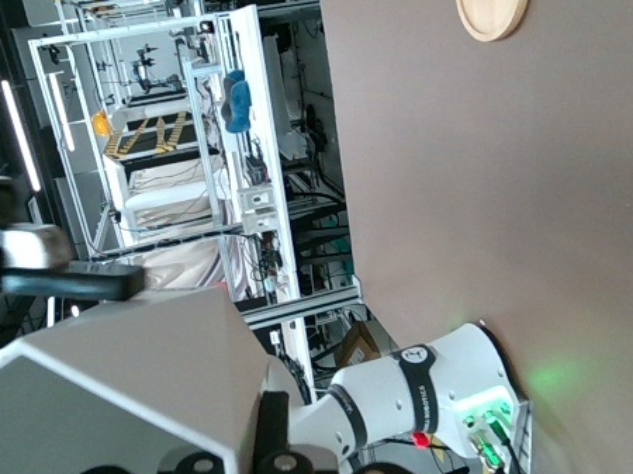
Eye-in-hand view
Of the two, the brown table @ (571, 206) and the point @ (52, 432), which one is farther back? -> The brown table is the more distant one.
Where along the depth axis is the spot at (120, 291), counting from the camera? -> It's roughly 19.9 centimeters from the lens.
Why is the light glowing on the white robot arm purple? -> It's green, not purple.
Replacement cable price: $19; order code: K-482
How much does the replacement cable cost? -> The replacement cable costs $19.
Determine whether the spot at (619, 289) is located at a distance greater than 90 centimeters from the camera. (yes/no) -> No
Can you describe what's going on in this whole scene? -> The view is turned sideways and shows a cluttered workshop or lab with white metal frames, cables and bright strip lights. A white robot arm with black bands reaches in at the bottom, next to a mostly bare brownish surface with a round wooden item at its edge.
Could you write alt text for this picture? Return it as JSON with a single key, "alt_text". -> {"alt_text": "Sideways view from a robot's camera showing a white robot arm beside a plain brownish surface, with metal frames and cables in a workshop behind."}
